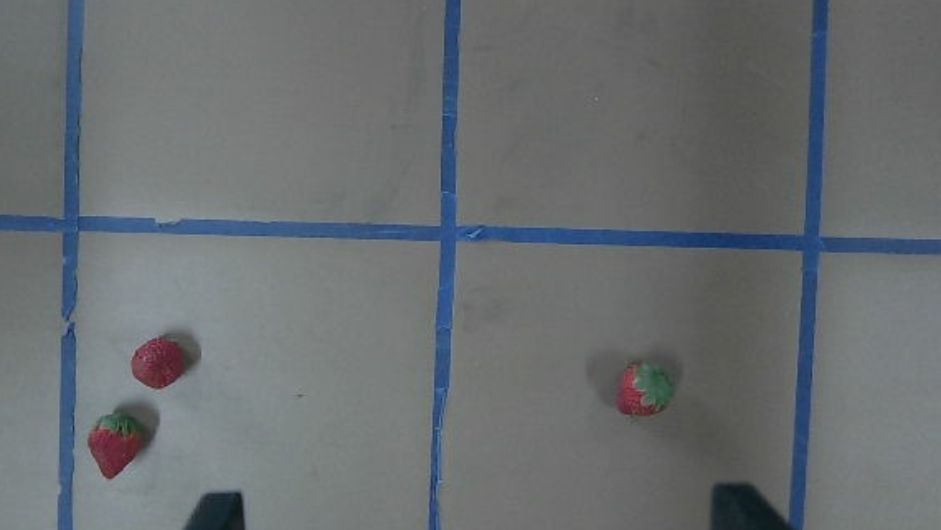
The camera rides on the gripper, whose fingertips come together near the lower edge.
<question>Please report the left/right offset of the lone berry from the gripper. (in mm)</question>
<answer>right: 127</answer>
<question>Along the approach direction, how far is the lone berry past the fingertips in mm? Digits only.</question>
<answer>311</answer>
